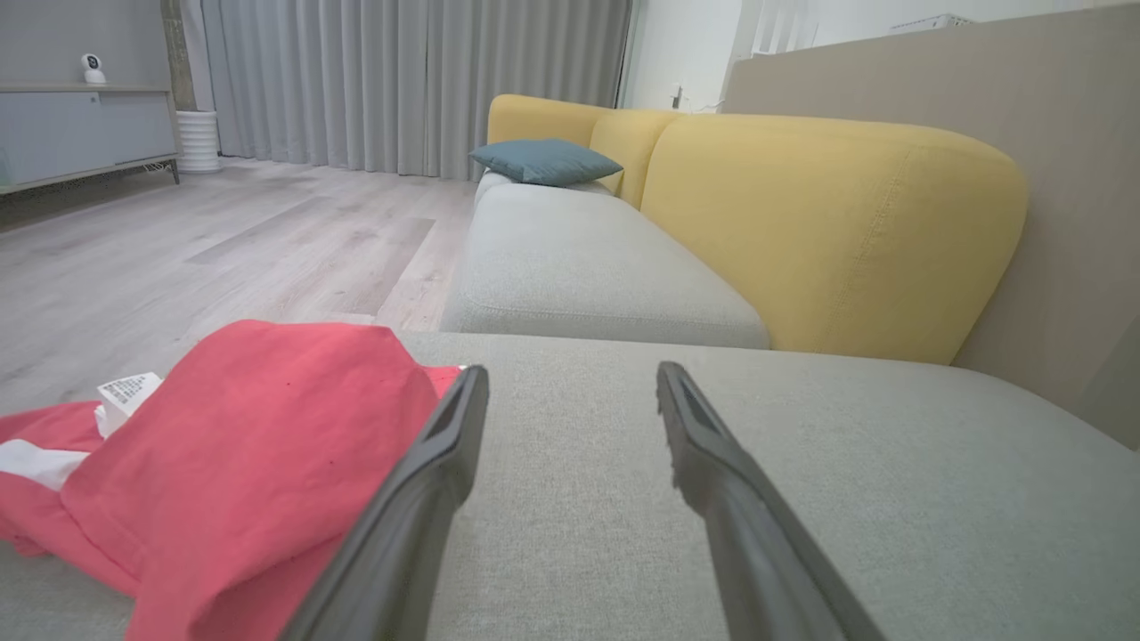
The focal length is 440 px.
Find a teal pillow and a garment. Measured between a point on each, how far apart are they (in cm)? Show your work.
Teal pillow: pixel (543, 160), depth: about 169.2 cm
Garment: pixel (232, 445), depth: about 19.4 cm
Gap in the image plane: about 75.2 cm
Depth gap = 169.2 - 19.4 = 149.8 cm
Total distance = sqrt(gap in the image plane^2 + depth gap^2) = sqrt(75.2^2 + 149.8^2) = 167.6 cm
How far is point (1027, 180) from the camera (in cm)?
68.2
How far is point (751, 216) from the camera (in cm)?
91.9
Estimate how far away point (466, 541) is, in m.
0.26
